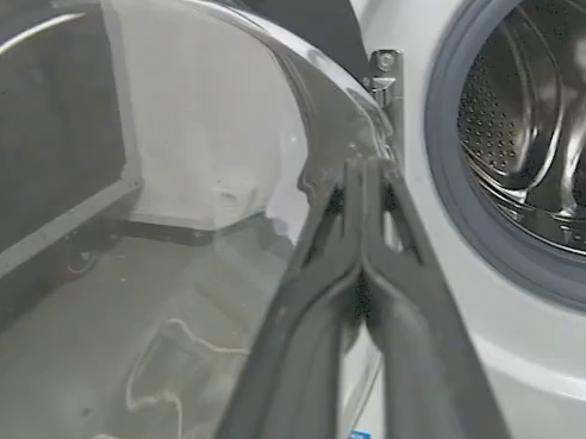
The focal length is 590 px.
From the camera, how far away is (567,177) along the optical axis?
795 mm

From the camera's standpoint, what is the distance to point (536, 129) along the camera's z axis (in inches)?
30.79

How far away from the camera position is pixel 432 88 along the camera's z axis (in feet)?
1.513

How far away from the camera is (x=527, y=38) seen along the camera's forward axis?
71.6 cm

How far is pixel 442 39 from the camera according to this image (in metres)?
0.445

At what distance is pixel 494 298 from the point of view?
524mm

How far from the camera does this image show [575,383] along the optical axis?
1.707ft
